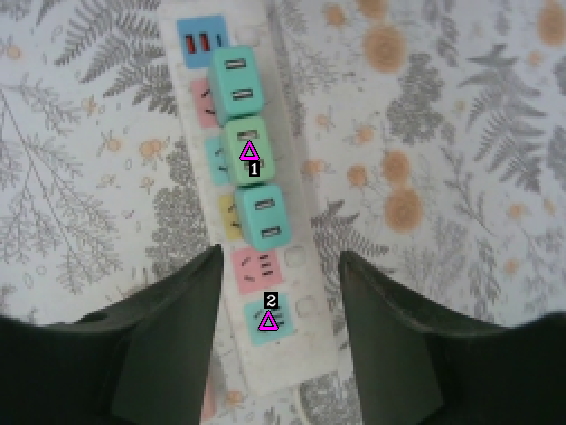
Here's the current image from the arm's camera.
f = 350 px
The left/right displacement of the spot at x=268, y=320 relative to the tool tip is 0.4 inches left.
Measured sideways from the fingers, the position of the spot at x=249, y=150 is 0.8 inches left.
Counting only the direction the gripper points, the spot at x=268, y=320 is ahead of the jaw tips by 1.1 inches.
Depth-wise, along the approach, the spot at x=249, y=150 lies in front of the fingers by 3.3 inches.
